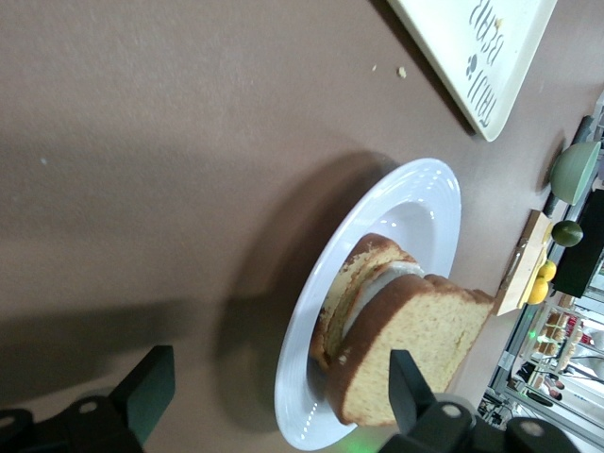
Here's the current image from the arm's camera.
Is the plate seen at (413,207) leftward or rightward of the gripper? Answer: right
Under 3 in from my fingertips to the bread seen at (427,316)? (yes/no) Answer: no
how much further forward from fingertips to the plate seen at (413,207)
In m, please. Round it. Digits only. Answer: 0.10
